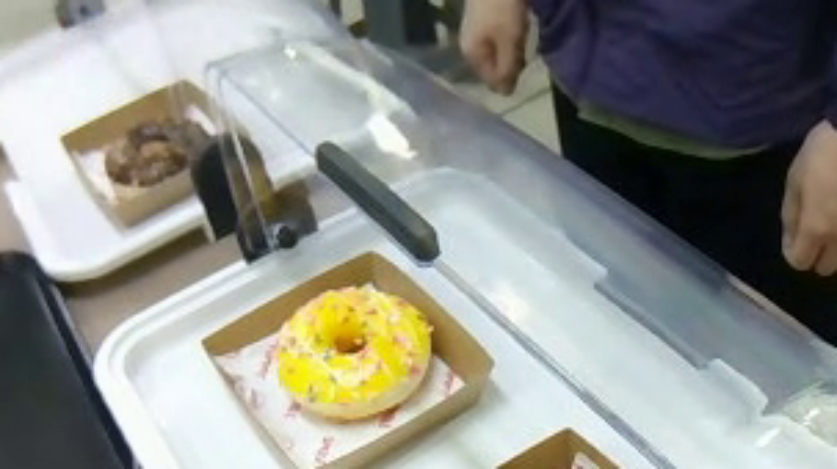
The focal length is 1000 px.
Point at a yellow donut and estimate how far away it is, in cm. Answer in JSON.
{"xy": [357, 348], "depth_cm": 60.3}
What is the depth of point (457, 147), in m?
0.51
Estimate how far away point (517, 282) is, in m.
0.44
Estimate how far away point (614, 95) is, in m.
0.75
